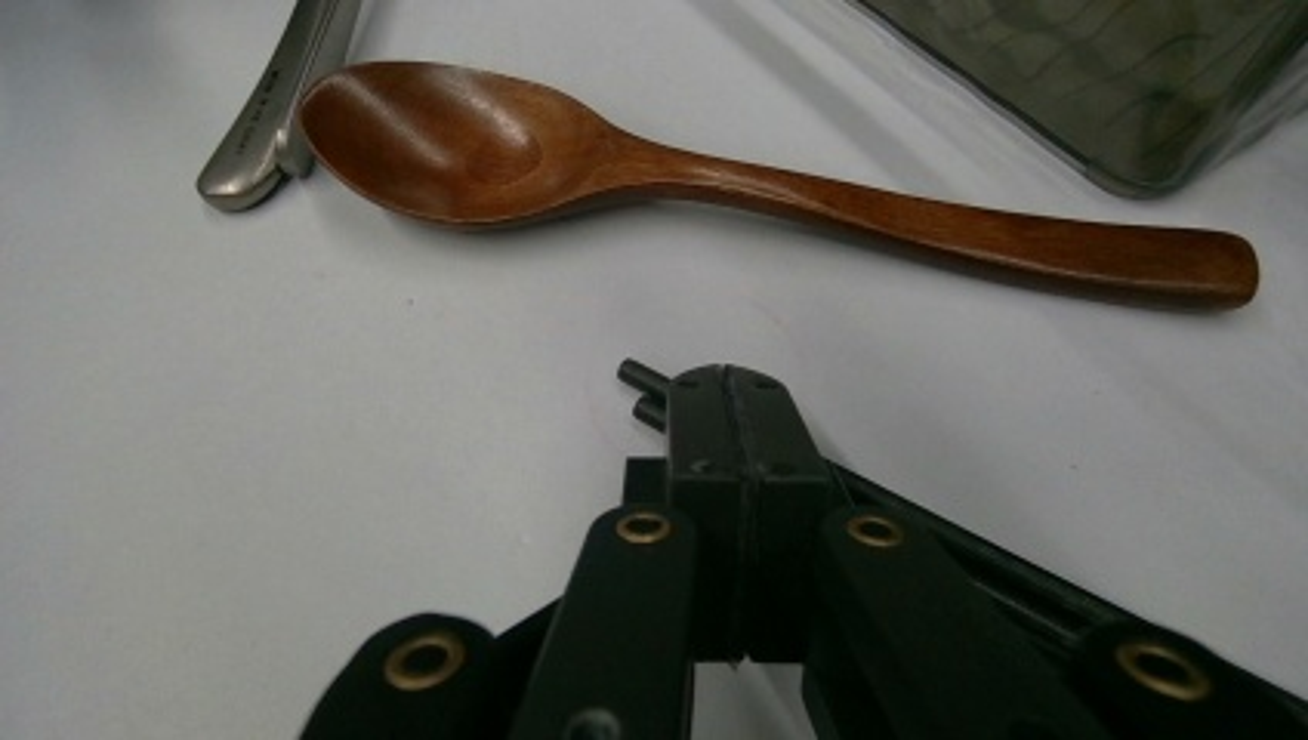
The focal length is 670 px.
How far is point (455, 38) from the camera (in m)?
0.17
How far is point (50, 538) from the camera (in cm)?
11.7
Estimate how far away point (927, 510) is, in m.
0.10
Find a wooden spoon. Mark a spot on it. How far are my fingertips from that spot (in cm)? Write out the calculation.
Where the fingertips would meet: pixel (705, 421), depth ≈ 11.2 cm
Wooden spoon: pixel (649, 164), depth ≈ 12.9 cm
Forward = object depth − fingertip depth = 12.9 − 11.2 = 1.7 cm
Right of the fingertips ≈ -0.9 cm
Down from the fingertips ≈ -4.8 cm
Total distance = √(forward² + right² + down²) = √(1.7² + (-0.9)² + (-4.8)²) = 5.2 cm
